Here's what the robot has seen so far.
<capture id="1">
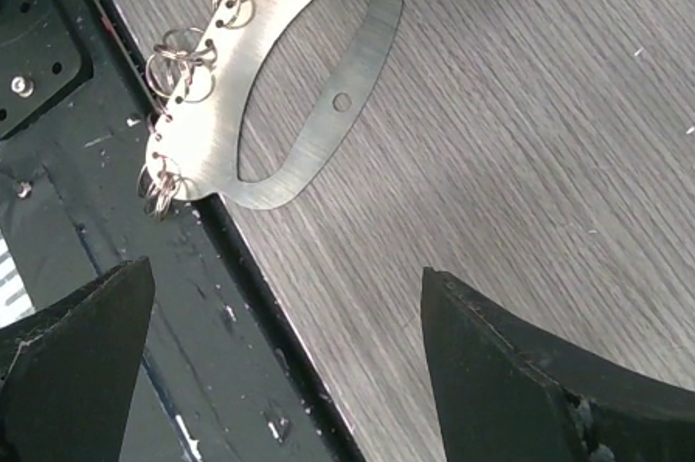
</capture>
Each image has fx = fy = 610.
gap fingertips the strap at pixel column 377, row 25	6 in
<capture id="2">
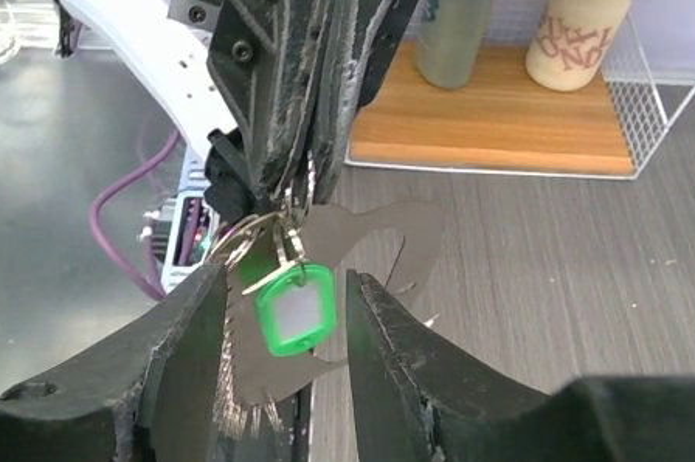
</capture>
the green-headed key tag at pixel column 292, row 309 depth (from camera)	7 in
